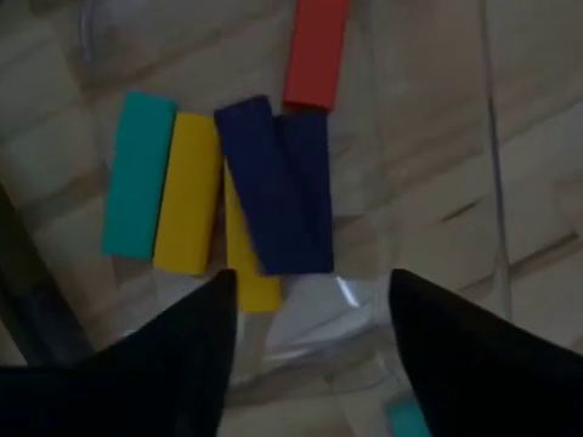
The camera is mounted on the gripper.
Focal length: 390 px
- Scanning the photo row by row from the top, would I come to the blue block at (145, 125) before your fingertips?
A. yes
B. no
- A
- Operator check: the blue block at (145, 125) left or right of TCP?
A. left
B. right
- A
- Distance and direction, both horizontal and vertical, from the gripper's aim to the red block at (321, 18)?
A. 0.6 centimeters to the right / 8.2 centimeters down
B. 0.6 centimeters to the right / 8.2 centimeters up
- B
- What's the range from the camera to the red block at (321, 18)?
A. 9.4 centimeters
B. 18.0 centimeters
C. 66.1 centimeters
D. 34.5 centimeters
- B
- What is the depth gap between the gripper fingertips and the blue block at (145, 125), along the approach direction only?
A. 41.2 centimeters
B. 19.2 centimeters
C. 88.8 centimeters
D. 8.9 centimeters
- D
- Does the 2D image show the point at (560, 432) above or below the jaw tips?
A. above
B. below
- B
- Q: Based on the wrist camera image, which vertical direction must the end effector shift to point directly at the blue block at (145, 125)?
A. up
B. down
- A
